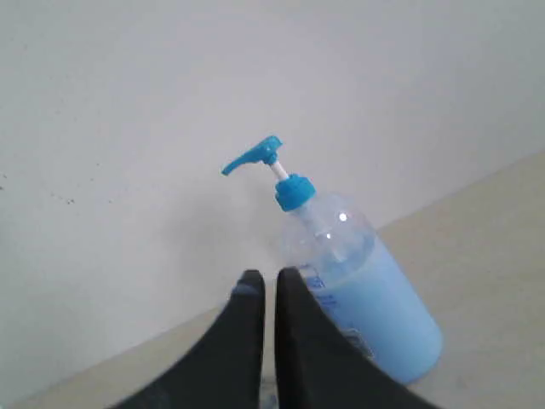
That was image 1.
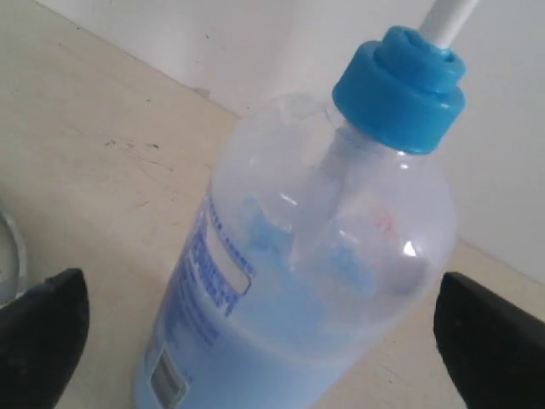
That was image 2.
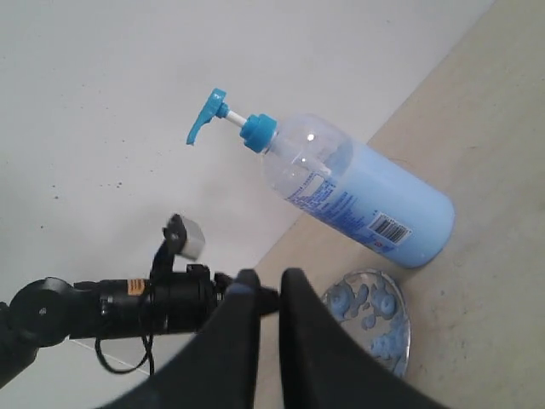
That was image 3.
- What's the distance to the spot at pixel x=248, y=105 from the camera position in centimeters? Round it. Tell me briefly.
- I'd say 65 centimetres.
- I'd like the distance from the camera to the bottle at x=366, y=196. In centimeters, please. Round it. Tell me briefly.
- The camera is 38 centimetres from the bottle at x=366, y=196.
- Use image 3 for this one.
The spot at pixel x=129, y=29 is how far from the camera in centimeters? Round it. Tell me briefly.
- Around 60 centimetres.
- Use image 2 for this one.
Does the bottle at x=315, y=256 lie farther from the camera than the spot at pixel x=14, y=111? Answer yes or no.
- No
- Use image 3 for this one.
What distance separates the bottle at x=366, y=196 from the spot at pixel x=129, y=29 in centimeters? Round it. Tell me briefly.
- My estimate is 43 centimetres.
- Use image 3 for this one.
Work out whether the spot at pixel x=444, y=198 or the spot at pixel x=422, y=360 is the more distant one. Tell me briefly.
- The spot at pixel x=444, y=198 sits farther back.
